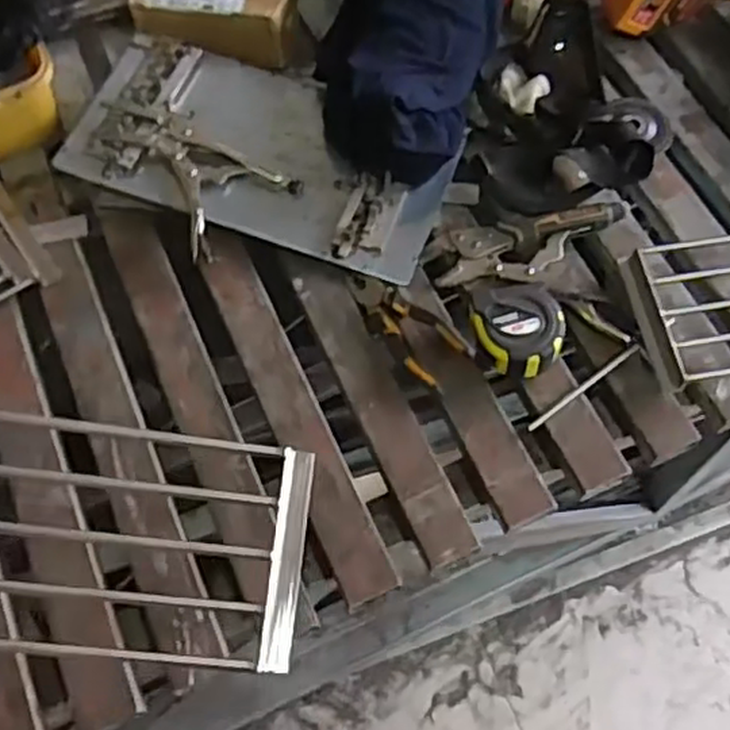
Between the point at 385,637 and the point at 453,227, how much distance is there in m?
0.79

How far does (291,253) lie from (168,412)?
0.647 ft

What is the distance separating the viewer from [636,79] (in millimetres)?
903

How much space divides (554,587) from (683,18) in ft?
3.25

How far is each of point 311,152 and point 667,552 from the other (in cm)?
106.9

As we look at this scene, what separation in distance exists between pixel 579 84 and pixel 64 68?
0.57m

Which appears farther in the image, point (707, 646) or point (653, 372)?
point (707, 646)

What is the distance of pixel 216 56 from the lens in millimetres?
893

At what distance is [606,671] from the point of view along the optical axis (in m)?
1.43

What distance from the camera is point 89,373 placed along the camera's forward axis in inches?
30.26

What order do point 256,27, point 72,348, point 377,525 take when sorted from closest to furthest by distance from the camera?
point 377,525 → point 72,348 → point 256,27

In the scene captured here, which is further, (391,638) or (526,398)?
(391,638)

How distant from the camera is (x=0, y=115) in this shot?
81.9 cm

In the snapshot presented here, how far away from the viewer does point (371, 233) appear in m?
0.81

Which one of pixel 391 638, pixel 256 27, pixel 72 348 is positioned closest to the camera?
pixel 72 348

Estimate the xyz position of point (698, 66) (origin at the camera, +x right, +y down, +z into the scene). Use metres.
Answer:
(0.392, -0.350, 0.928)

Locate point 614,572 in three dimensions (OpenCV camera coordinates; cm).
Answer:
(47.2, 39.3, 147.8)

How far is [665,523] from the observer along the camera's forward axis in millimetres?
1517

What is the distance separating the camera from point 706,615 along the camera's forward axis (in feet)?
4.77

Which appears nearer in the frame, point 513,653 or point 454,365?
point 454,365

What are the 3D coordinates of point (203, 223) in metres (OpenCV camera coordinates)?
(-0.156, -0.137, 0.800)

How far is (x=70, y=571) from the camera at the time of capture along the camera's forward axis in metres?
0.70

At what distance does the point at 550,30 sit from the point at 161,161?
17.22 inches
